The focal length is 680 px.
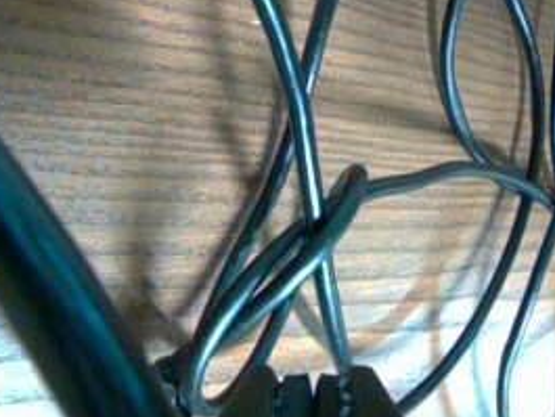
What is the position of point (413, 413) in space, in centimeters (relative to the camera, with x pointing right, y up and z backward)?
(4.9, -7.3, -24.6)

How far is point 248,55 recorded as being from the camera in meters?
0.165

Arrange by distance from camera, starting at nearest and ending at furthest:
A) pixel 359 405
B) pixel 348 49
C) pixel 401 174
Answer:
1. pixel 359 405
2. pixel 348 49
3. pixel 401 174

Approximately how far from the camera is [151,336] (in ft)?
0.543

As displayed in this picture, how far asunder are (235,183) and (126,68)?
0.135 feet

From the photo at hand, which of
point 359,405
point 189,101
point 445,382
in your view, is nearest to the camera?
point 359,405

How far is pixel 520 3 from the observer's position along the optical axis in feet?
0.754

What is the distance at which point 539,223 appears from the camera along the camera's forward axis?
0.904ft

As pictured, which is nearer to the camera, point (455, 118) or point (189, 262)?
point (189, 262)

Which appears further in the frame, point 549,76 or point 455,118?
point 549,76

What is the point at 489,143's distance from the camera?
24.1 centimetres

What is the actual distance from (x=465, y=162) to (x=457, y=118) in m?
0.018

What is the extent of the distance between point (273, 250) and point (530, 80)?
13.7 cm

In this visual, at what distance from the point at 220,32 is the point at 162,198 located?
4.1cm

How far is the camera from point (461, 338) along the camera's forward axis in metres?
0.253

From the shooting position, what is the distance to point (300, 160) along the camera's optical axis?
176mm

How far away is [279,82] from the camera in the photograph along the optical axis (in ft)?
0.569

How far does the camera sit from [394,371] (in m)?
0.233

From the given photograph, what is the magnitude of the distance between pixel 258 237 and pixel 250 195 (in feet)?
0.037

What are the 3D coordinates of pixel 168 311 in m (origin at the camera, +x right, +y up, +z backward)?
(-0.026, -0.024, -0.167)

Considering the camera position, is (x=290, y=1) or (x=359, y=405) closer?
(x=359, y=405)

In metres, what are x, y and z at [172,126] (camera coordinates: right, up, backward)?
(-0.024, 0.019, -0.157)

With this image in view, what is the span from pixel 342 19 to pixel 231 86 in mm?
41
